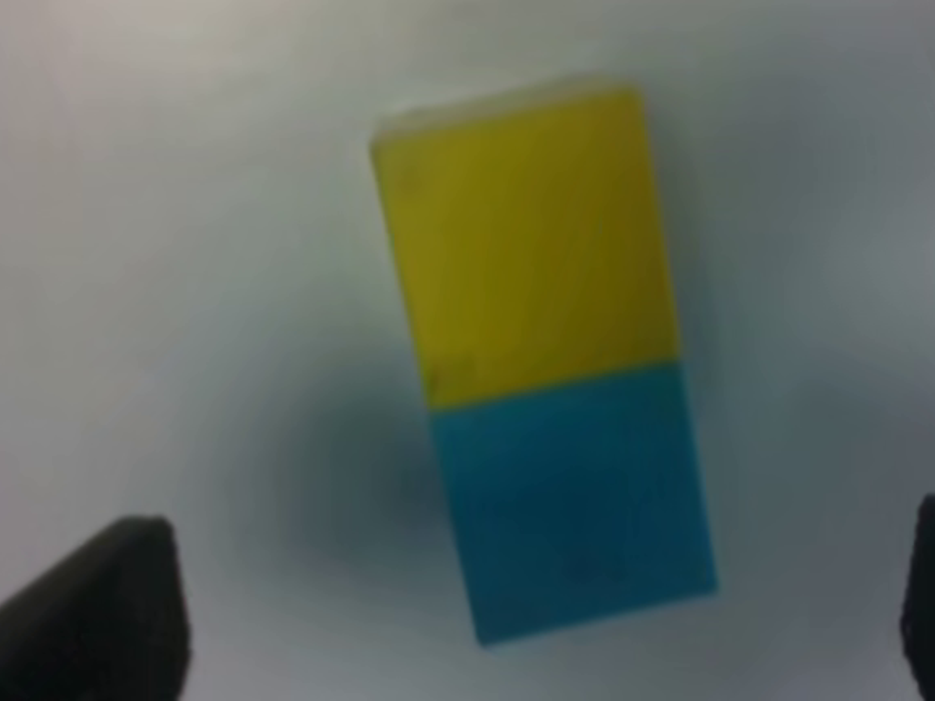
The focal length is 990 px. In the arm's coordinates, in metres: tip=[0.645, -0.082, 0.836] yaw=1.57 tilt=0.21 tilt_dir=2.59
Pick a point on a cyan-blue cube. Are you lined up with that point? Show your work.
Cyan-blue cube: pixel (572, 497)
Where the gripper would land: (484, 453)
Error right in the image ~ 0.014 m
Error up in the image ~ -0.008 m
Image right, in the arm's axes = (cos(yaw), sin(yaw)) = (cos(1.57), sin(1.57)) = (0.001, 1.000)
Image up, in the arm's axes = (-sin(yaw), cos(yaw)) = (-1.000, 0.001)
Move = error right * image right + error up * image up = 0.014 * (0.001, 1.000) + (-0.008) * (-1.000, 0.001) = (0.008, 0.014) m
Target = tip + move = (0.645, -0.082) + (0.008, 0.014) = (0.653, -0.068) m
Distance to move = sqrt(0.008**2 + 0.014**2) = 0.016 m
Lined up (within 0.02 m)? 0.016 < 0.02, so yes
